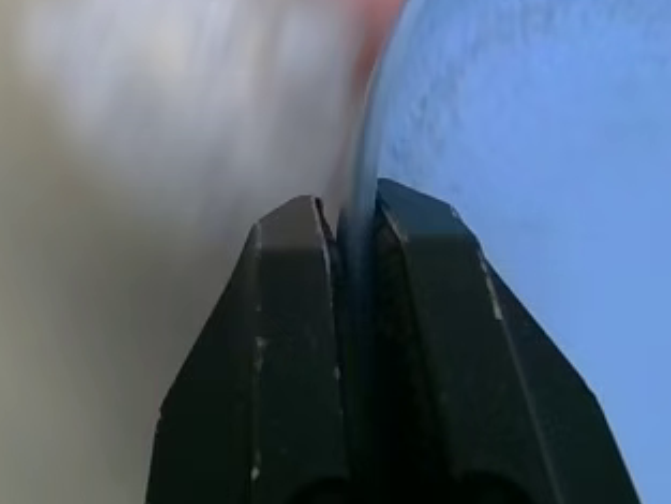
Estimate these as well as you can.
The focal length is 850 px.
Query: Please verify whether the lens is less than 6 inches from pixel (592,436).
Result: yes
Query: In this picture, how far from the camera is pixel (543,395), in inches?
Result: ~2.7 inches
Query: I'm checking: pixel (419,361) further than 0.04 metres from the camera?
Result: yes
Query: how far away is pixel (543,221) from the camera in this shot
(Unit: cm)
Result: ~13.9 centimetres
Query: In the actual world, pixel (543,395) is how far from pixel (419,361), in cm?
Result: ~1.0 centimetres
